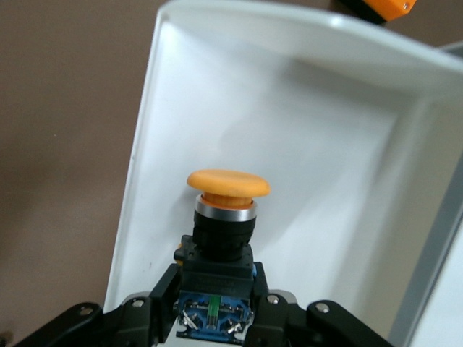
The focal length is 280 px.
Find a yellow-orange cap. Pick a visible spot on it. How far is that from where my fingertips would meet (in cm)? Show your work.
Where the fingertips would meet: at (214, 276), depth ≈ 16.4 cm
Yellow-orange cap: at (227, 188), depth ≈ 12.6 cm
Forward = object depth - fingertip depth = 12.6 - 16.4 = -3.8 cm
Right of the fingertips ≈ 0.8 cm
Down from the fingertips ≈ -5.4 cm
Straight-line distance = √(forward² + right² + down²) = √((-3.8)² + 0.8² + (-5.4)²) = 6.7 cm
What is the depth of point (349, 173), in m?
0.186
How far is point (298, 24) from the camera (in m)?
0.124
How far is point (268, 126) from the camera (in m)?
0.170
